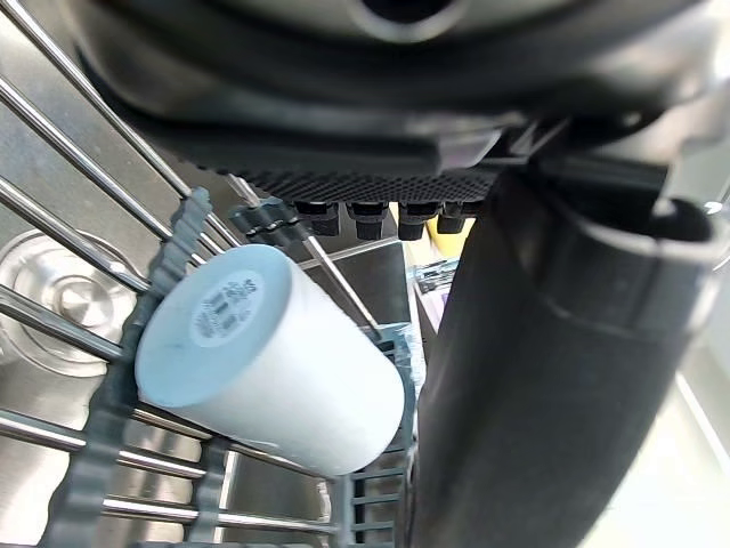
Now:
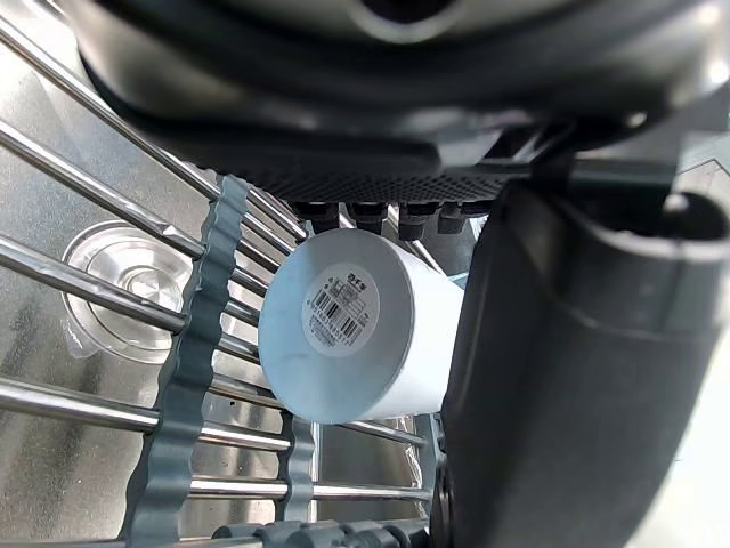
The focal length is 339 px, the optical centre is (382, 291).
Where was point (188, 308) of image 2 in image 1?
[122, 337]
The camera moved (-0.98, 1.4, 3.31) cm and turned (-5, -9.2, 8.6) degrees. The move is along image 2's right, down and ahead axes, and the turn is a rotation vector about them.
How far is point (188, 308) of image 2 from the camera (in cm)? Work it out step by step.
In image 1: (122, 337)
Lens distortion: small
With the camera's turn undone = (122, 337) rotated by (5, 9.2, -8.6) degrees = (208, 335)
Shift in y = 335 - 308 = 27 px
Pixels from centre = 335 - 291 = 44 px
Depth = (focal length * move down - pixels from centre * move ahead) / shift = (339 * 1.4 - 44 * 3.31) / 27 = (474.6 - 145.64) / 27 = 328.96 / 27 = 12.2 cm
